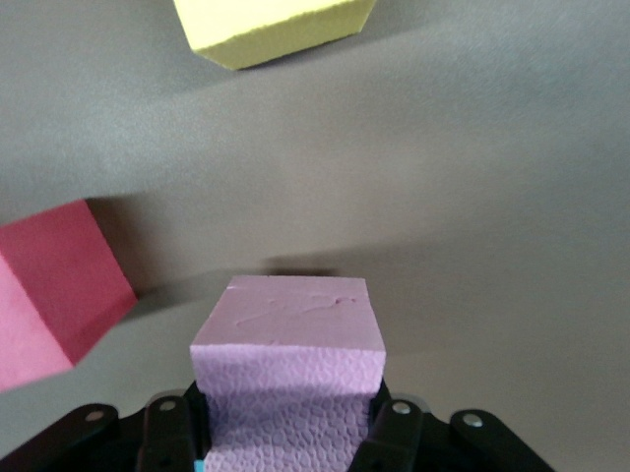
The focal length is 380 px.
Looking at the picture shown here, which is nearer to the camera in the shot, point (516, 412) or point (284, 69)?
point (284, 69)

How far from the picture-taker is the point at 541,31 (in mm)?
165

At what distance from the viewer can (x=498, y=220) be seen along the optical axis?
0.627 feet

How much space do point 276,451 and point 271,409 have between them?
1.7 cm

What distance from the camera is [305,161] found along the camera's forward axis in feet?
0.60

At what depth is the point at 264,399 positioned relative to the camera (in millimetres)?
120

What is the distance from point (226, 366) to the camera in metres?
0.12

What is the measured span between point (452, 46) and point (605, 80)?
0.07m

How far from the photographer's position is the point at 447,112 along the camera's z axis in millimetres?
176

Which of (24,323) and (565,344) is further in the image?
(565,344)

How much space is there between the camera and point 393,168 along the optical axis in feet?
0.60

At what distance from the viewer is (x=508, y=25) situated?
0.540 ft

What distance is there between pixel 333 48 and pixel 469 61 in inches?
2.40

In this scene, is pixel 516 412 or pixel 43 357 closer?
pixel 43 357

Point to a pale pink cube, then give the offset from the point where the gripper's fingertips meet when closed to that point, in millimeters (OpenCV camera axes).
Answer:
(287,344), offset (1, -31, -49)

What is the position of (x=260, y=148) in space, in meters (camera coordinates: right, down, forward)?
(-0.028, -0.044, 0.182)

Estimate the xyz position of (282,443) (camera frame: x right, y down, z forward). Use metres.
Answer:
(-0.012, 0.067, 0.124)

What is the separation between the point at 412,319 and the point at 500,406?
0.08 meters
